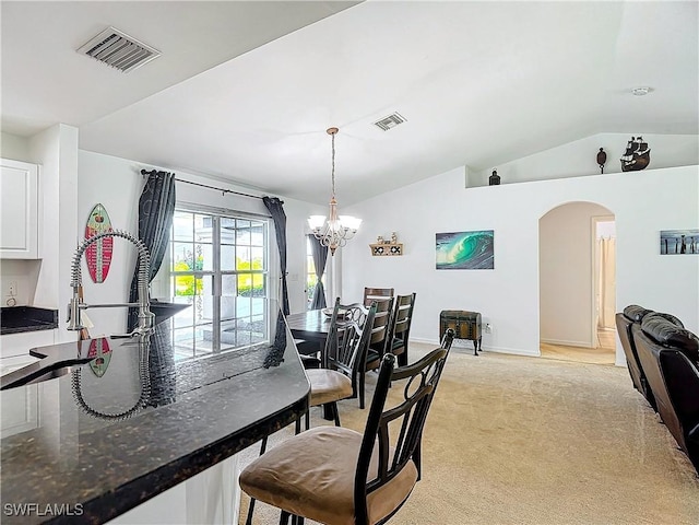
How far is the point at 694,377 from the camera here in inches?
83.4

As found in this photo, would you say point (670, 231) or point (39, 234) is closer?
point (39, 234)

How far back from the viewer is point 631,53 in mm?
3396

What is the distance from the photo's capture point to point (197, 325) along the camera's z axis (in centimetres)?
193

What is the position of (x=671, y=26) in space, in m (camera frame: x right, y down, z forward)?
(2.51, -1.83, 3.01)

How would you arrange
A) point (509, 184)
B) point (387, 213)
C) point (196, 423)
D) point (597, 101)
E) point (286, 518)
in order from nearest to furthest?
point (196, 423) < point (286, 518) < point (597, 101) < point (509, 184) < point (387, 213)

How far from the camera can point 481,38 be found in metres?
3.04

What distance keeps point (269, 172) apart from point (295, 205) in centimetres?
142

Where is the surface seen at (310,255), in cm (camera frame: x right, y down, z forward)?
(-68, -13, 681)

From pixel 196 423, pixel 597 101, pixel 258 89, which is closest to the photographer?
pixel 196 423

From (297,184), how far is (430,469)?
4339mm

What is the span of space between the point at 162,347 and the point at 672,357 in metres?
2.59

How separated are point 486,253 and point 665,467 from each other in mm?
3784

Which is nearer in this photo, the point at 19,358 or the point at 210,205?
the point at 19,358

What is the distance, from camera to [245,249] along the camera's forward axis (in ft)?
18.4

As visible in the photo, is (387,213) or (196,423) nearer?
(196,423)

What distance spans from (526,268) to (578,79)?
2618 millimetres

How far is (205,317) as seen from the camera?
7.39 feet

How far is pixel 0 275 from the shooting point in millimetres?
2965

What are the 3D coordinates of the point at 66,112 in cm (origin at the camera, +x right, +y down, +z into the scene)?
(-196, -104, 267)

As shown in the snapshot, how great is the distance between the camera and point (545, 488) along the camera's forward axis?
2.21 metres

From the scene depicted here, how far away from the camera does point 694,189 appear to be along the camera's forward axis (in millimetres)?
4695

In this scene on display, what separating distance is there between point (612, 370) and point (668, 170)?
259 cm
